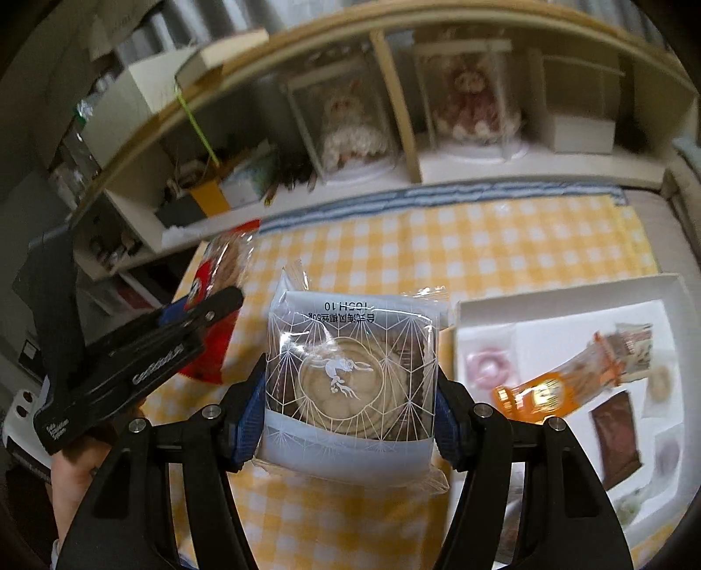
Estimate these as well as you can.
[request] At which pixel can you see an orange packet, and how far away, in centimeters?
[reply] <557, 386>, 15.8 cm
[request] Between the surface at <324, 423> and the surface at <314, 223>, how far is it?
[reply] 34.3 cm
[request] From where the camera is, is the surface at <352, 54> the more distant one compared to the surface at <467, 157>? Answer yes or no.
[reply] no
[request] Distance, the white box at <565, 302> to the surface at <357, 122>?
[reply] 39.3 cm
